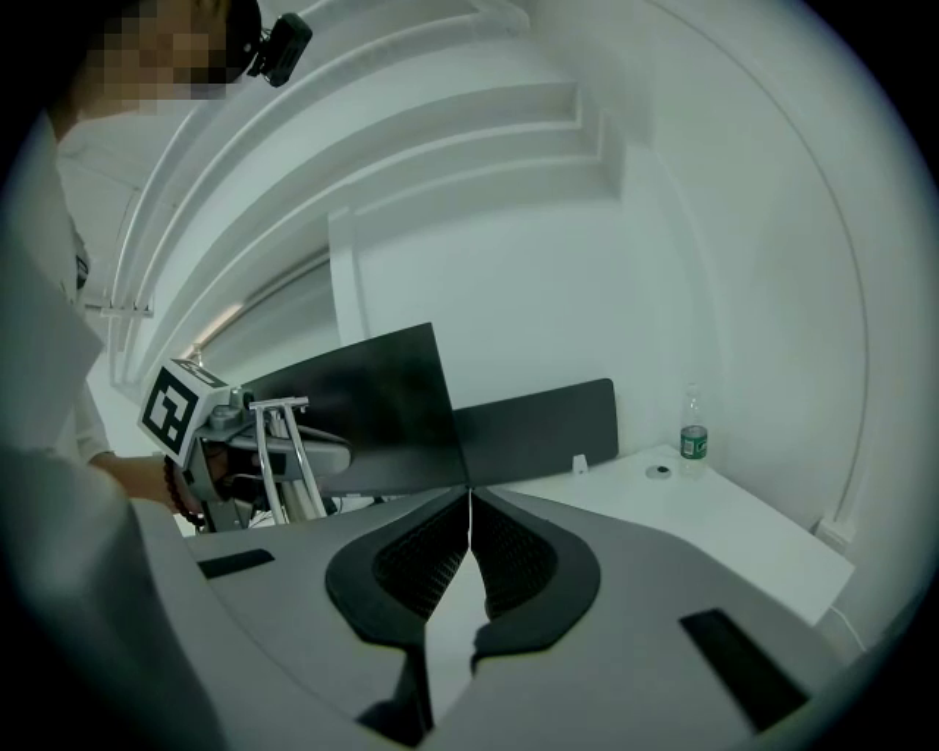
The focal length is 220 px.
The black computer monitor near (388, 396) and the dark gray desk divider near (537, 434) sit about three hundred eighty-three millimetres from each other.
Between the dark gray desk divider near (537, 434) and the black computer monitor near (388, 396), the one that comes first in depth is the black computer monitor.
